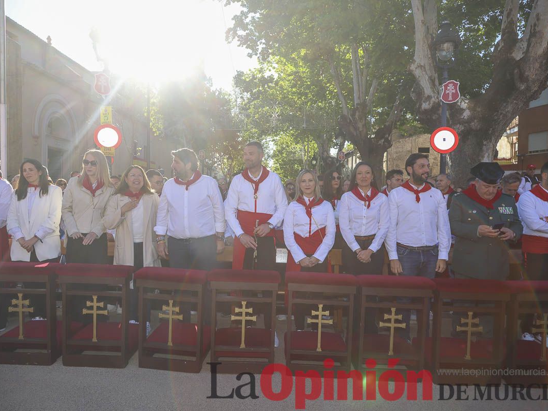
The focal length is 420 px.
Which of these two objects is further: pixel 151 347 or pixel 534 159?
pixel 534 159

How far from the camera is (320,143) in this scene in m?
34.9

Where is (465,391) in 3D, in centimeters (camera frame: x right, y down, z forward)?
(179, 174, 403)

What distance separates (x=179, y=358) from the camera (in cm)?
446

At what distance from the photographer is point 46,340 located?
4315mm

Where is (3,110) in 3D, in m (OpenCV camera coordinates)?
(-7.72, -2.72, 11.86)

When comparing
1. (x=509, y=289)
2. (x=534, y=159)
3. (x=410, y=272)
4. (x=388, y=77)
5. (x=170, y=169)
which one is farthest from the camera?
(x=170, y=169)

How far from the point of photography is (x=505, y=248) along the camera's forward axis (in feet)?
16.1

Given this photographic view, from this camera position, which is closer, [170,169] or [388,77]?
[388,77]

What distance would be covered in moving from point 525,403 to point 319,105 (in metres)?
29.6

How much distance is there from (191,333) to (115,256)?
1.75m

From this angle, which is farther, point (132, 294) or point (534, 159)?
point (534, 159)

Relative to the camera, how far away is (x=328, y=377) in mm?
4167

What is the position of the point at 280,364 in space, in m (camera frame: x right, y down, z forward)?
(0.07, 1.69, 4.51)

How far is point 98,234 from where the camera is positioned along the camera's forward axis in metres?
5.33

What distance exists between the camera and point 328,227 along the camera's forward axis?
5.02 metres

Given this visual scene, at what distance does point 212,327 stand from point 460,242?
10.0 feet

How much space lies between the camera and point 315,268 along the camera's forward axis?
512 centimetres

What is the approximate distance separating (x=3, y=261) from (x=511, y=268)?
6.88 m

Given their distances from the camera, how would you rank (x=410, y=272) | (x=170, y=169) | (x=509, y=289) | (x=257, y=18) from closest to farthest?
1. (x=509, y=289)
2. (x=410, y=272)
3. (x=257, y=18)
4. (x=170, y=169)

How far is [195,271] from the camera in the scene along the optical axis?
4278mm

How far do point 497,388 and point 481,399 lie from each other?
0.30m

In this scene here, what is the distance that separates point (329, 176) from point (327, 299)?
376 cm
